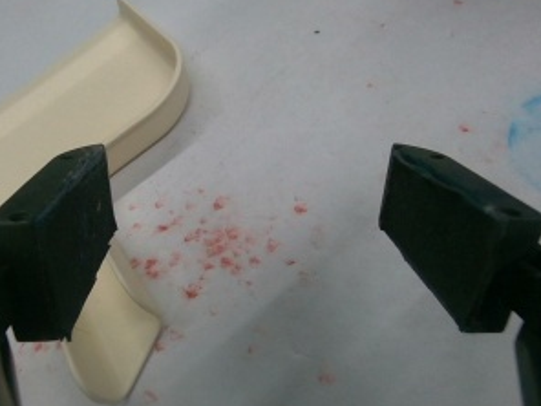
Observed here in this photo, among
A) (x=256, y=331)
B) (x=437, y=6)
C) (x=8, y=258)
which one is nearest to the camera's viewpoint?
(x=8, y=258)

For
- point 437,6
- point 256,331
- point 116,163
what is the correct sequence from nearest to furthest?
point 256,331 < point 116,163 < point 437,6

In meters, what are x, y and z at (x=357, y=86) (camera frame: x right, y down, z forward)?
(0.037, -0.050, 0.175)

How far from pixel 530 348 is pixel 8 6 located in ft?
1.142

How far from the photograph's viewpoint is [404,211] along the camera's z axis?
103 millimetres

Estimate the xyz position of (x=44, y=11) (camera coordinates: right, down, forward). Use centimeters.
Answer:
(-15.4, -13.1, 25.3)

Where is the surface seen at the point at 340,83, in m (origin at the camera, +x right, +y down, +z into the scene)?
(0.030, -0.053, 0.178)

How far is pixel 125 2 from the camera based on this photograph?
0.680 ft

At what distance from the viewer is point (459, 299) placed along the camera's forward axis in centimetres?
8.7

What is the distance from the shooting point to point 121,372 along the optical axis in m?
0.130

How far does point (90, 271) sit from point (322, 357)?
77mm

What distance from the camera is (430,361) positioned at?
0.122 meters

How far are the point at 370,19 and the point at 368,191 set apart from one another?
0.094 meters

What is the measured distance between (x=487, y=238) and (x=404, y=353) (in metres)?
0.059

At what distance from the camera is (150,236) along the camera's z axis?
6.14 inches

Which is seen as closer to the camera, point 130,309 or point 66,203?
point 66,203

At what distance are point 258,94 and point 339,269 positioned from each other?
0.090 metres

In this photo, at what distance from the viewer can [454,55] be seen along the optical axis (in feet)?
0.571

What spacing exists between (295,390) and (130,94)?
0.156 meters

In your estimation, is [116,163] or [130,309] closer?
[130,309]

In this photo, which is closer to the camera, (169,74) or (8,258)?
(8,258)

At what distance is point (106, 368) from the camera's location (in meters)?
0.131

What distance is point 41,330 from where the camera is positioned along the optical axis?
72 millimetres
